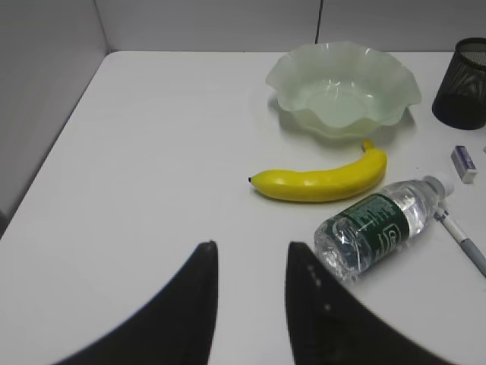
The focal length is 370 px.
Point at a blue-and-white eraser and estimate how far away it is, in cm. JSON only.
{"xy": [461, 159], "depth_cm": 48.0}
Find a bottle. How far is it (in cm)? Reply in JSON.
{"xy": [355, 239], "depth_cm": 35.9}
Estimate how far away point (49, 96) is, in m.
0.528
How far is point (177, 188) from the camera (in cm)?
47.5
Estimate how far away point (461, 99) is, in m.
0.524
